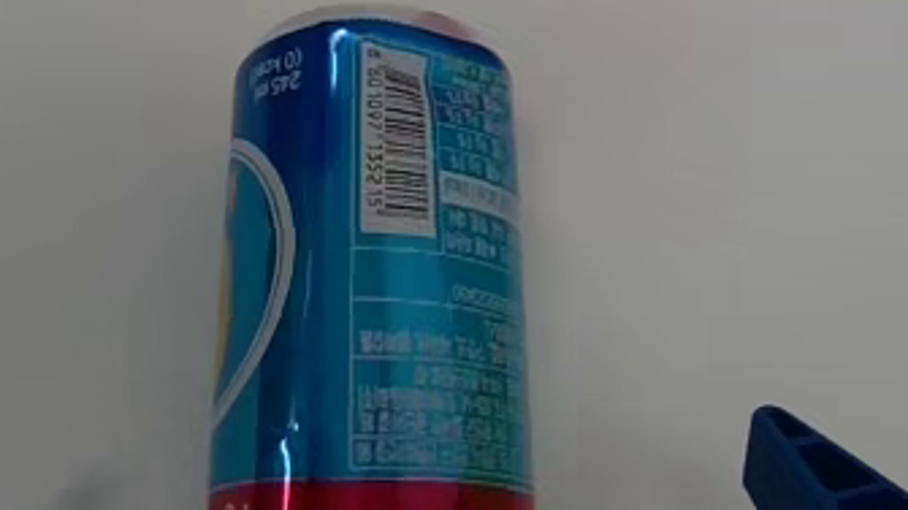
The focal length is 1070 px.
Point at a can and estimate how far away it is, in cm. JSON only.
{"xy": [369, 467], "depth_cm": 15.2}
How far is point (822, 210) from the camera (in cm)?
23.6
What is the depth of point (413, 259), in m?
0.165
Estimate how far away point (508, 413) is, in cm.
16.6
